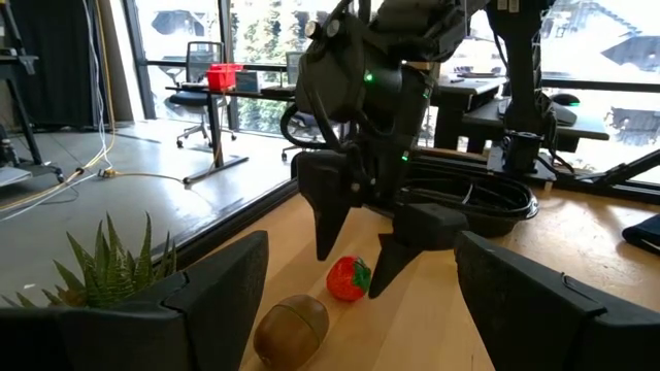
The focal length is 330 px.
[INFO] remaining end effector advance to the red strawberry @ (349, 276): 185mm
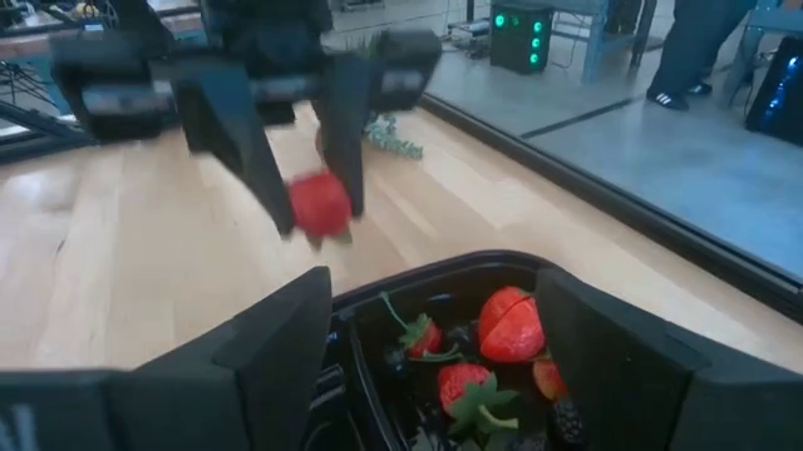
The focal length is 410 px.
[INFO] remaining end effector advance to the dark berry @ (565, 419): 65mm
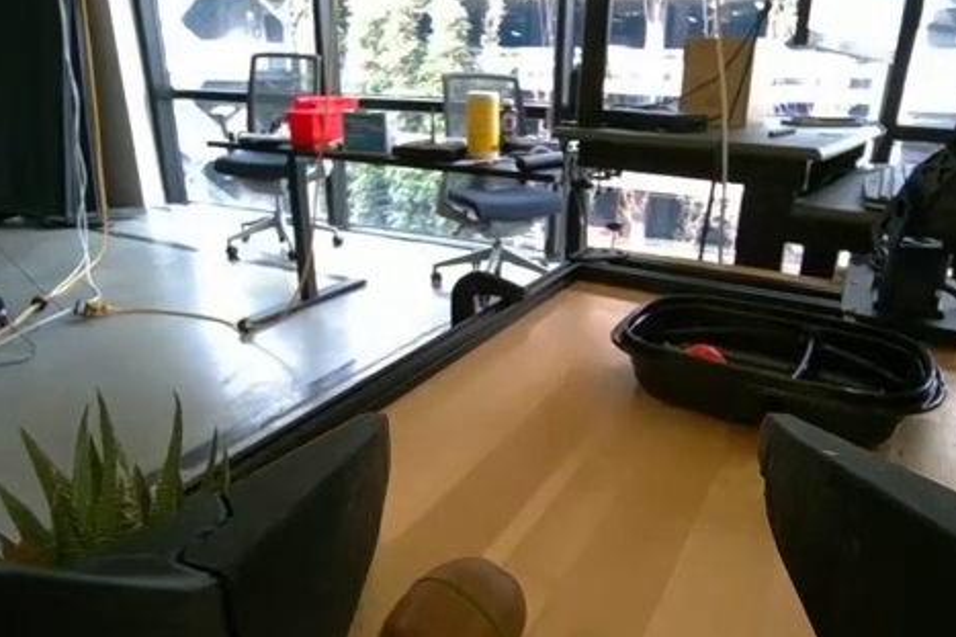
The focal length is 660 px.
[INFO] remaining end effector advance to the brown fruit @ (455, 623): 105mm
